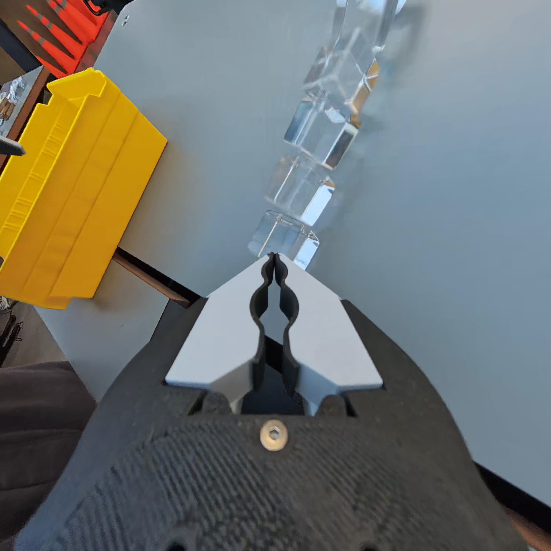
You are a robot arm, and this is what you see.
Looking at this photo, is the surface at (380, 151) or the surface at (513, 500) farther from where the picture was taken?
the surface at (380, 151)
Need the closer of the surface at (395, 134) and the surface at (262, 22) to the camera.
the surface at (395, 134)
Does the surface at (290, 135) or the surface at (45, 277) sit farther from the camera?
the surface at (45, 277)
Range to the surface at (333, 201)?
20.1 cm
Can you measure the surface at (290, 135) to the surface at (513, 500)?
25.7 cm
